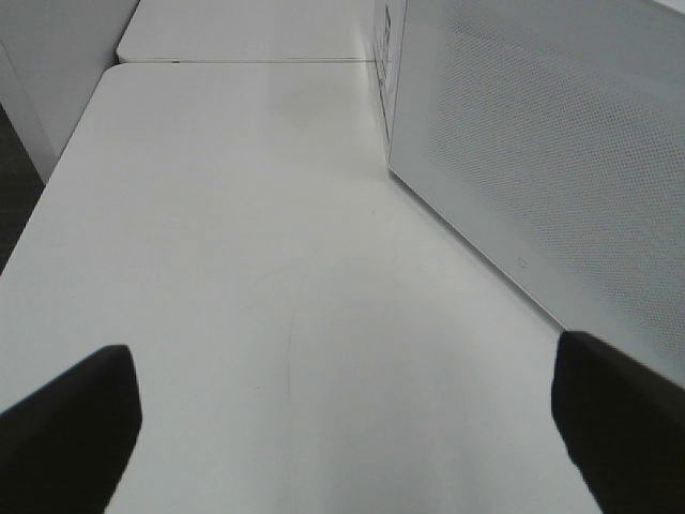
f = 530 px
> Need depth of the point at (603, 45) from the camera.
29.6 cm
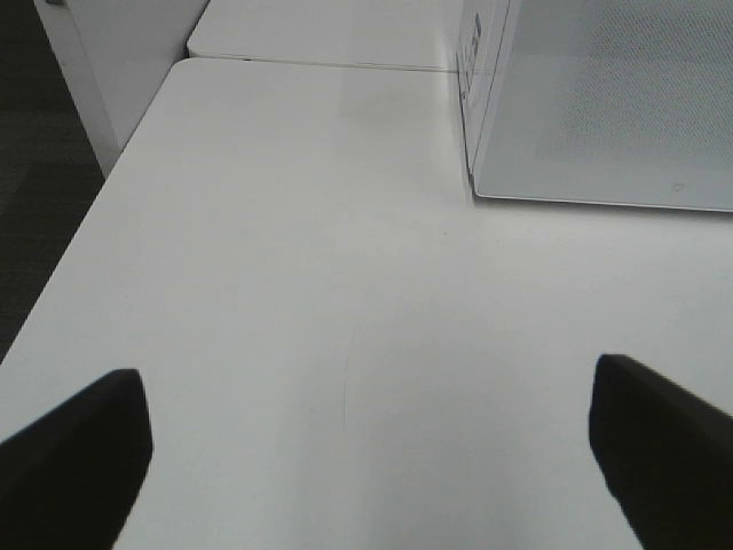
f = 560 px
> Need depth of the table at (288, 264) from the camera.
46.7 cm
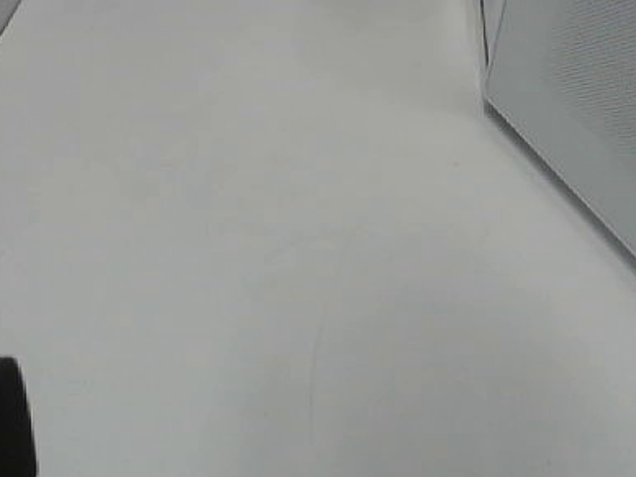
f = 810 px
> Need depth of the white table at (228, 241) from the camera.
45.2 cm
